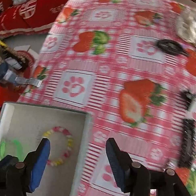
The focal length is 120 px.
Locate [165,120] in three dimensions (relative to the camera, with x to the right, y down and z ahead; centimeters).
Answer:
(11.2, 3.4, 18.2)

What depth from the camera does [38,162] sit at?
73 millimetres

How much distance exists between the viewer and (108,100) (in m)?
0.21

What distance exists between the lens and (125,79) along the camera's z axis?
221 millimetres

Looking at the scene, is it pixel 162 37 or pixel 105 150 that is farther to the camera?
pixel 162 37

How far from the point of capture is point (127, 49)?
0.803 ft

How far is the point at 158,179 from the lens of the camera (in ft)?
0.19

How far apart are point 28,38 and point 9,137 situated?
143.7cm

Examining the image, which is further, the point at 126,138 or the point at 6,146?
the point at 6,146

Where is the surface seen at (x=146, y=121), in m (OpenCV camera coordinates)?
(0.079, 0.036, 0.188)

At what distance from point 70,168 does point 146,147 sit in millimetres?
127

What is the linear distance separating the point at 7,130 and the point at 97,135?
8.63 inches

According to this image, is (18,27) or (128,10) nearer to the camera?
(128,10)

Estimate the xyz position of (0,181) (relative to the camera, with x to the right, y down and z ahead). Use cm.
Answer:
(-5.9, 5.2, 4.6)

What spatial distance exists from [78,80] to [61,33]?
0.18 metres

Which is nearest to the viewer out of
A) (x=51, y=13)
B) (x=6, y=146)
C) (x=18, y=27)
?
(x=6, y=146)

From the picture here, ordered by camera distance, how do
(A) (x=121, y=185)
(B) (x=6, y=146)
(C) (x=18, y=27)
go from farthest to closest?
(C) (x=18, y=27), (B) (x=6, y=146), (A) (x=121, y=185)

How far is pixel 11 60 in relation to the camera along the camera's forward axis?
49.2 cm

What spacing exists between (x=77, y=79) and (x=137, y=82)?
11.5 centimetres

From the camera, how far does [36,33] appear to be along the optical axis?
1.15 m

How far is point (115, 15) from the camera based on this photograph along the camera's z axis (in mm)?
299

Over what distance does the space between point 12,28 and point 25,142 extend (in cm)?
156.6

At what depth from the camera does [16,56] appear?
50.2 cm
